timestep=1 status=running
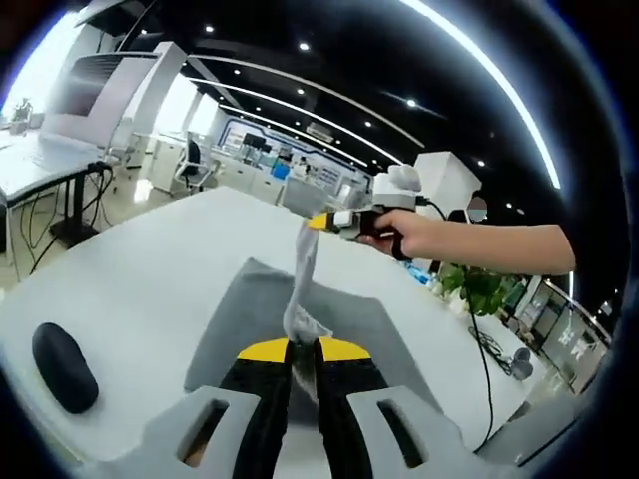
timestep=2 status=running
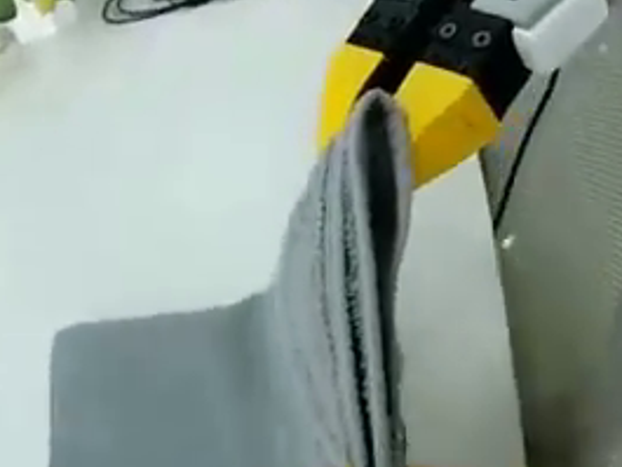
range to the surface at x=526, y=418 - 0.26 m.
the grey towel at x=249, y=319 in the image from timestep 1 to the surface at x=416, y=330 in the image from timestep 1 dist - 0.44 m.
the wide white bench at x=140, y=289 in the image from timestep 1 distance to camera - 0.22 m.
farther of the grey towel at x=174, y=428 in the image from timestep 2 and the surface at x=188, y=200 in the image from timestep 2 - The surface at x=188, y=200 in the image from timestep 2.
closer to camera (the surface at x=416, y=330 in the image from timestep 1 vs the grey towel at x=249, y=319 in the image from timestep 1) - The grey towel at x=249, y=319 in the image from timestep 1.
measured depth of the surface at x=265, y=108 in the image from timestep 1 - 5.17 m.
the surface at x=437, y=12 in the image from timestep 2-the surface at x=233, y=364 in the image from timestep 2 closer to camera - The surface at x=437, y=12 in the image from timestep 2.
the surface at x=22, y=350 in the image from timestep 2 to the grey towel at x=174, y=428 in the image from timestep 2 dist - 0.18 m.
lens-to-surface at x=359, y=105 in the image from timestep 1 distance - 3.39 m.
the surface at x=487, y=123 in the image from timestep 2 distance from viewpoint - 0.13 m.
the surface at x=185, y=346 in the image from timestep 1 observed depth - 0.19 m.
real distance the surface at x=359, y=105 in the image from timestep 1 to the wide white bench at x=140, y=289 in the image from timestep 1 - 4.34 m.
